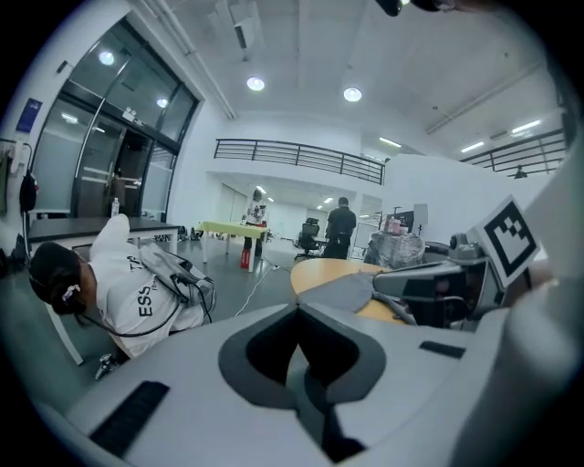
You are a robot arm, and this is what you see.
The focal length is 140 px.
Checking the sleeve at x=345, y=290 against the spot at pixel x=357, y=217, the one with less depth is the sleeve at x=345, y=290.
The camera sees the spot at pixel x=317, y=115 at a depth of 3.99 meters.
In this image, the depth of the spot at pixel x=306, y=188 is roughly 4.92 meters.
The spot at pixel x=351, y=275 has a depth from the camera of 0.65 meters.
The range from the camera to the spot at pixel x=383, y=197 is 4.00 meters.
